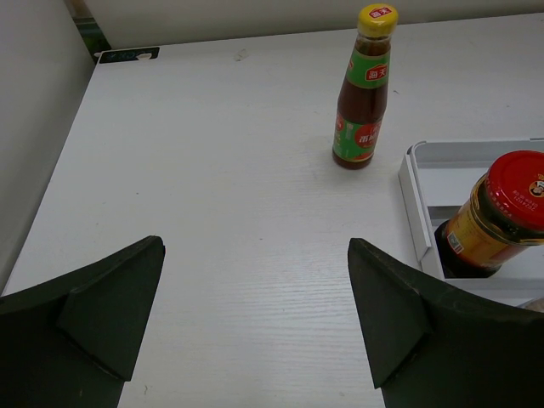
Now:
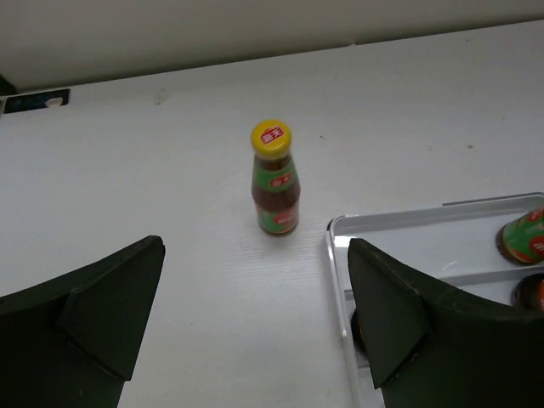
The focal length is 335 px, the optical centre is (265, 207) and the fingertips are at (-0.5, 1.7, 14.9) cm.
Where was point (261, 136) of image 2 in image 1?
[370, 13]
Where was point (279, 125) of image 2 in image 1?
[386, 6]
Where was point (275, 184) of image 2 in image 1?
[371, 77]
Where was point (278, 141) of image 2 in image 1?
[386, 17]
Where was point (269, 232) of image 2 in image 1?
[344, 161]
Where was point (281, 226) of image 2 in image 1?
[360, 149]
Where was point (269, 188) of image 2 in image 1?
[364, 82]
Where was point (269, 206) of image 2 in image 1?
[354, 116]
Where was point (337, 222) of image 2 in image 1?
[417, 147]
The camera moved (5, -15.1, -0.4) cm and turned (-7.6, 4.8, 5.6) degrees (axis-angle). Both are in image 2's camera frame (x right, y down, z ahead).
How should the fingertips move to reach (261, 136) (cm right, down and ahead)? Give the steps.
Match in image 1: (370, 13)
Lens distortion: small
With the camera's turn undone = (370, 13) rotated by (7.6, -4.8, -5.6) degrees = (325, -56)
Parallax in y = -56 - 136 = -192 px
Pixels from centre = -56 - 207 = -263 px
Depth = (focal length * move down - pixels from centre * move ahead) / parallax = (335 * (-15.1) - (-263) * (-0.4)) / (-192) = (-5058.5 - 105.2) / (-192) = -5163.7 / (-192) = 26.9 cm
Right of the camera = (x - centre x) * depth / focal length = (261 - 265) * 26.9 / 335 = -0.3 cm
Down from the camera = (y - centre y) * depth / focal length = (136 - 207) * 26.9 / 335 = -5.7 cm
Offset = (right, down, depth) - fingertips = (-0.3, -5.7, 26.9) - (-0.5, 1.7, 14.9) = (0.2, -7.4, 12.0) cm
Is that point where the fingertips would close? no
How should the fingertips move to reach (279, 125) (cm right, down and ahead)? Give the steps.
Match in image 1: (386, 6)
Lens distortion: small
With the camera's turn undone = (386, 6) rotated by (7.6, -4.8, -5.6) degrees = (342, -64)
Parallax in y = -64 - 125 = -189 px
Pixels from centre = -64 - 207 = -271 px
Depth = (focal length * move down - pixels from centre * move ahead) / parallax = (335 * (-15.1) - (-271) * (-0.4)) / (-189) = (-5058.5 - 108.4) / (-189) = -5166.9 / (-189) = 27.3 cm
Right of the camera = (x - centre x) * depth / focal length = (279 - 265) * 27.3 / 335 = 1.1 cm
Down from the camera = (y - centre y) * depth / focal length = (125 - 207) * 27.3 / 335 = -6.7 cm
Offset = (right, down, depth) - fingertips = (1.1, -6.7, 27.3) - (-0.5, 1.7, 14.9) = (1.6, -8.4, 12.4) cm
Is that point where the fingertips would close? no
